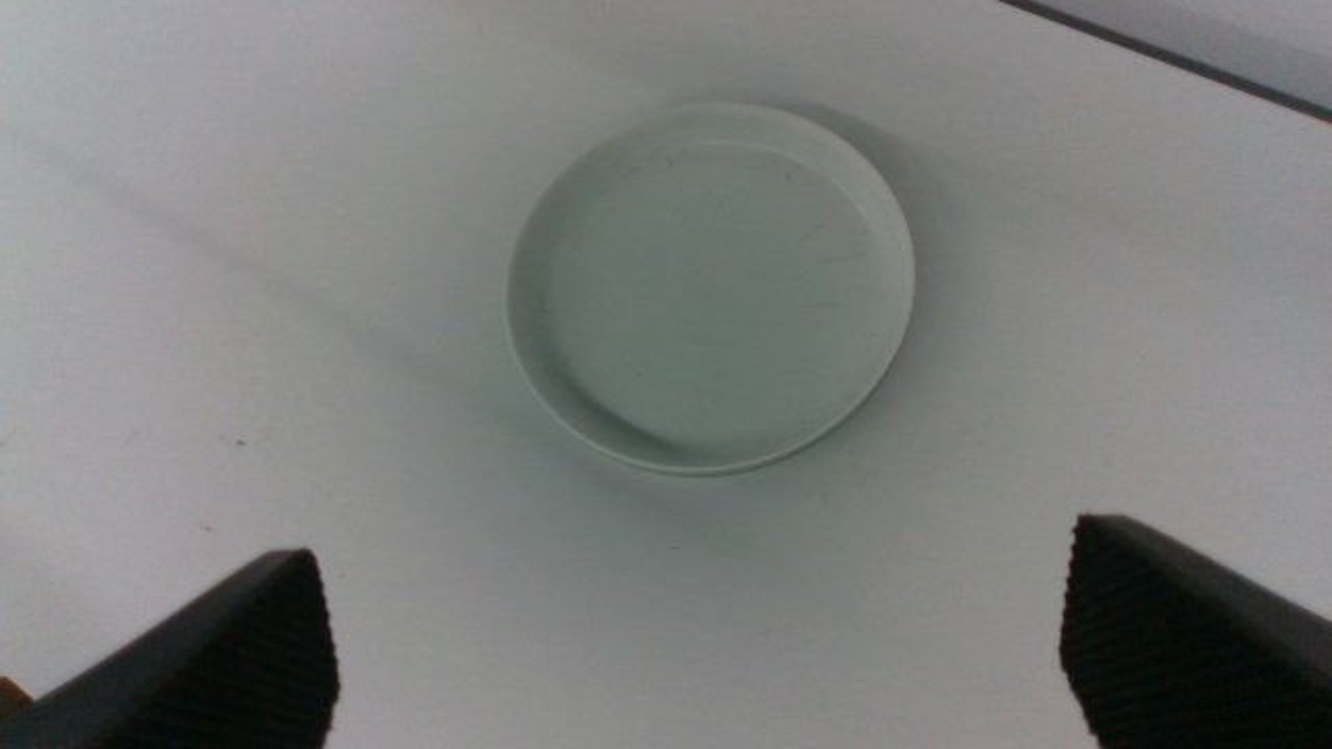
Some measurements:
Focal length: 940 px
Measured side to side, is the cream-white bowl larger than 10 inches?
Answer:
no
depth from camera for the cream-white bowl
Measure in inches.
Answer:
That's 17.4 inches.
